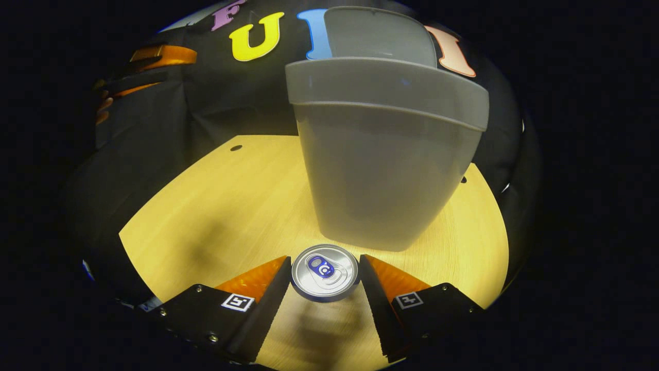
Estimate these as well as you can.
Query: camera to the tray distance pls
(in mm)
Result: can't see any tray
Query: In the actual world, the grey bin located at column 383, row 169 is how far from the spot at pixel column 375, row 269? (in mm)
Result: 96
Query: Where in the image can you see the wooden desktop?
Result: column 221, row 206
